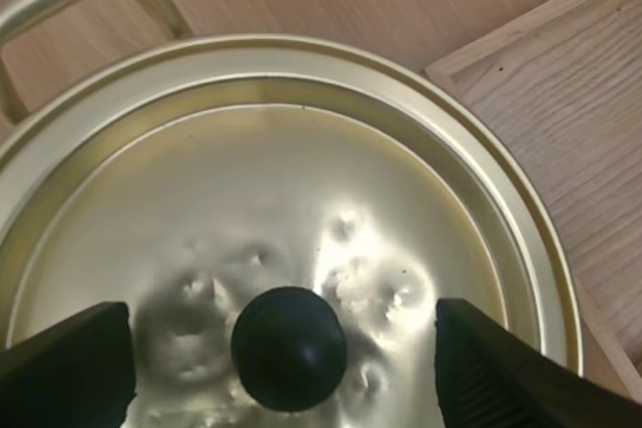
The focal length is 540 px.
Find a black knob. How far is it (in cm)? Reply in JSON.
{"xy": [287, 346], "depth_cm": 11.2}
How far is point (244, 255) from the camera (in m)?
0.140
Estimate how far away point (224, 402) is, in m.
0.131
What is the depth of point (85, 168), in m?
0.139
